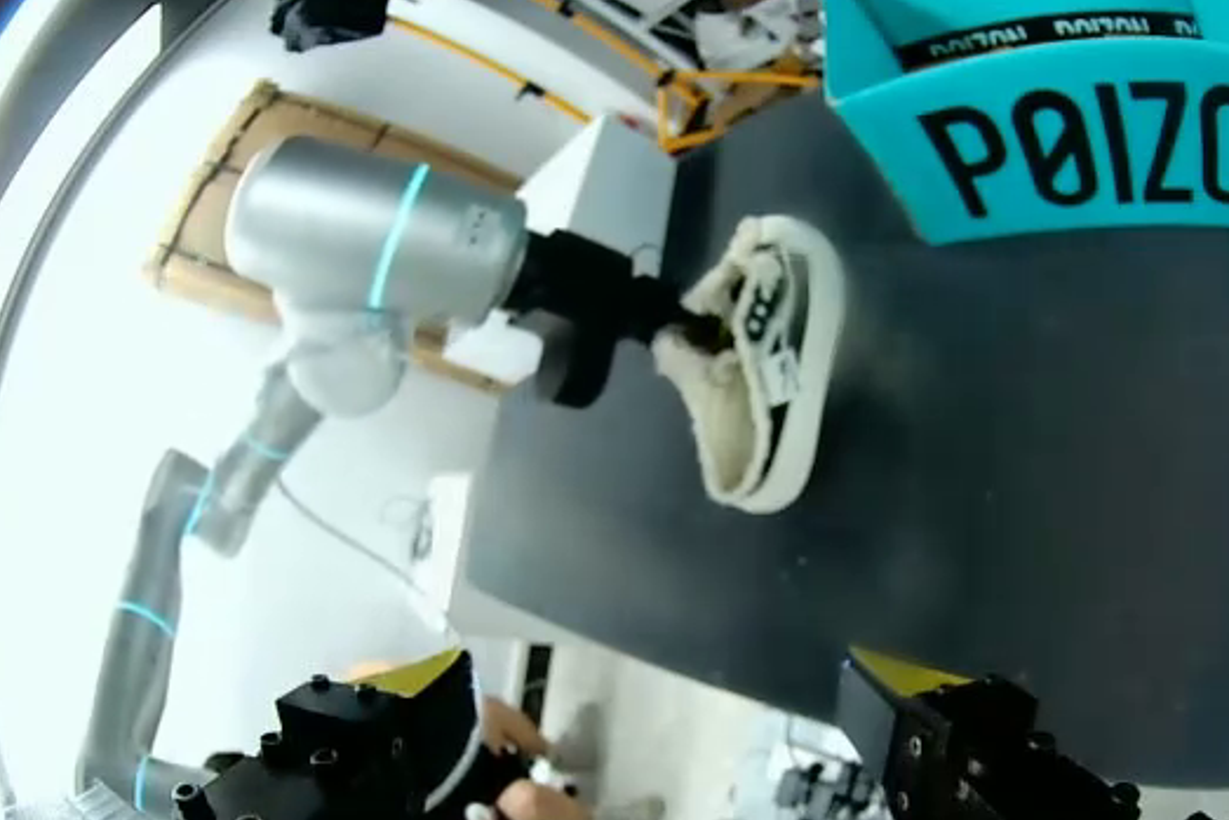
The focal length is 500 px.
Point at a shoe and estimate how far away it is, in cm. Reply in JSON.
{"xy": [755, 395], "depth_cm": 33.3}
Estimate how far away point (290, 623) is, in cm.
123.1
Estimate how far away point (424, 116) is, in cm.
147.0
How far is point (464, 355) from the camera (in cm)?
74.7
